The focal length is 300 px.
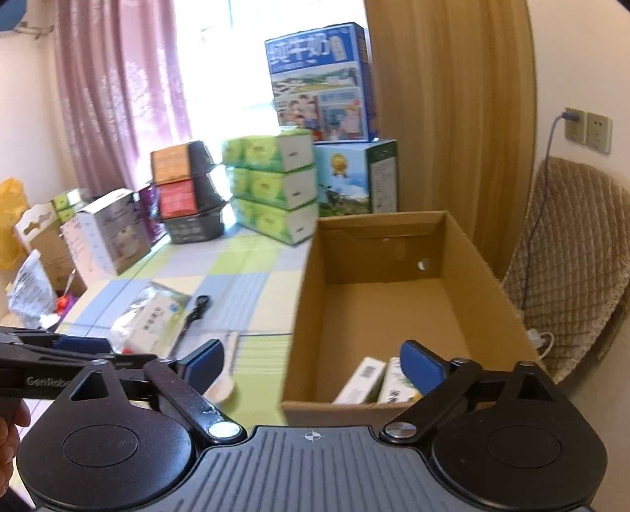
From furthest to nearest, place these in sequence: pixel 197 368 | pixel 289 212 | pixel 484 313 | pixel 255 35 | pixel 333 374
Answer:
pixel 255 35 → pixel 289 212 → pixel 333 374 → pixel 484 313 → pixel 197 368

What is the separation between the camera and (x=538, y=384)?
0.216ft

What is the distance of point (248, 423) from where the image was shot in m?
0.315

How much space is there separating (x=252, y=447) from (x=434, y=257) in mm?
492

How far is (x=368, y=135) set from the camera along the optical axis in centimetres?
61.6

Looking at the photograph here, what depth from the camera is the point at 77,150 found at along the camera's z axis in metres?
1.505

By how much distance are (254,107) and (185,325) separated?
1.555m

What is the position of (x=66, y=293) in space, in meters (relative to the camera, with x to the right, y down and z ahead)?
(-1.125, 0.153, 1.012)

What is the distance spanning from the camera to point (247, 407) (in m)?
0.336

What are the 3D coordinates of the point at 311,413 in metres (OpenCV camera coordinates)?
(-0.002, 0.111, 0.193)

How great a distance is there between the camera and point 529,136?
2.243 ft

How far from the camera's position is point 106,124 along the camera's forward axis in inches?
55.66

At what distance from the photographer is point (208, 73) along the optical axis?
55.86 inches

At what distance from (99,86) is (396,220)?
1942mm

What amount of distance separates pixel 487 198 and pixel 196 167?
81.6cm

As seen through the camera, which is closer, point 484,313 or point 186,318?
point 484,313

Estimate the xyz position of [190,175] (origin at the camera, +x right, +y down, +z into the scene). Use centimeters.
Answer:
(-30.0, -19.8, 66.8)

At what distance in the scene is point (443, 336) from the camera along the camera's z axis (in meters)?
0.398

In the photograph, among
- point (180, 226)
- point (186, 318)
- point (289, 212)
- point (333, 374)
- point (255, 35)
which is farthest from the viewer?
point (255, 35)

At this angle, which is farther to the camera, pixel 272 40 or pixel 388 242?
pixel 272 40

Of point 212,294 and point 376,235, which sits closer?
point 376,235

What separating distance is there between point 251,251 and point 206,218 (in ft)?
0.518

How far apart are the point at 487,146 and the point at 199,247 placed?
0.839 meters
